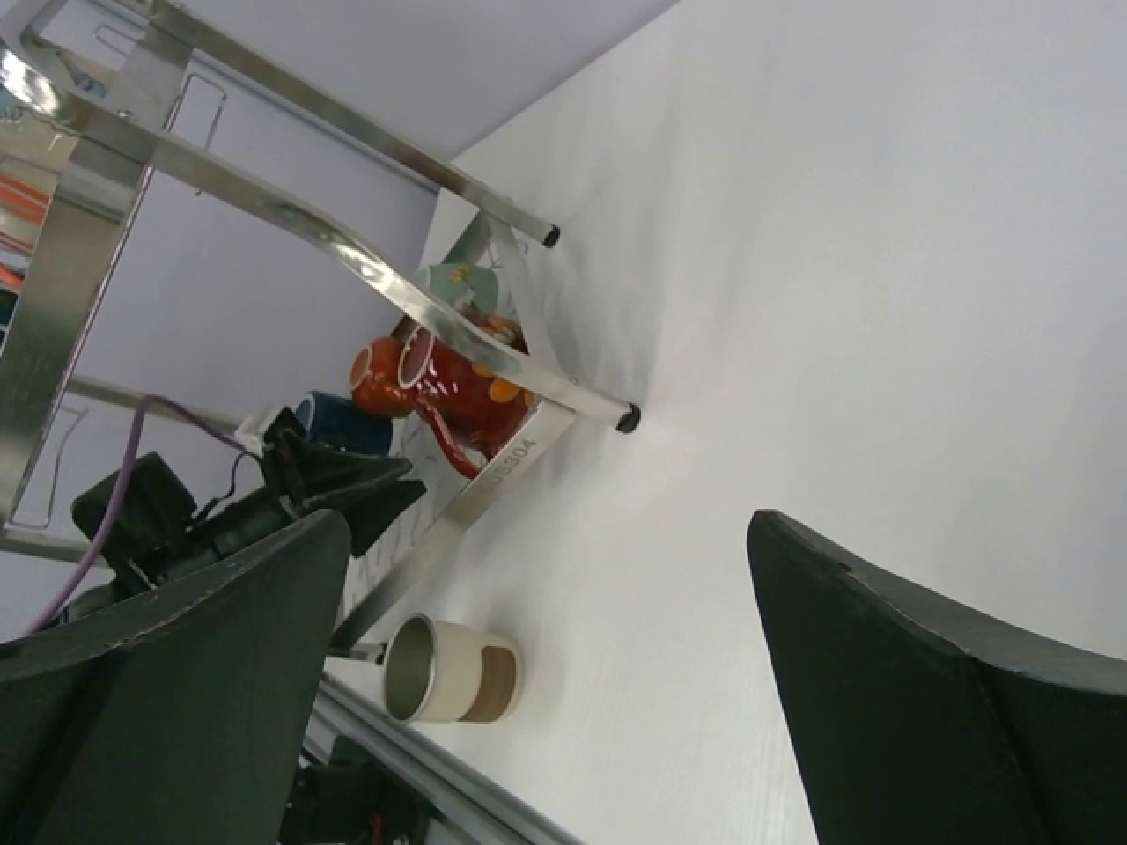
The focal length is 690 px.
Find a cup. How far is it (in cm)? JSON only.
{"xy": [448, 673], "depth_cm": 48.1}
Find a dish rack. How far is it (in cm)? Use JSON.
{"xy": [111, 122], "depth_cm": 34.8}
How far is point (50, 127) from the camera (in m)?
0.37
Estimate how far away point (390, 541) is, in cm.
68.9
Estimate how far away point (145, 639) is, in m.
0.08
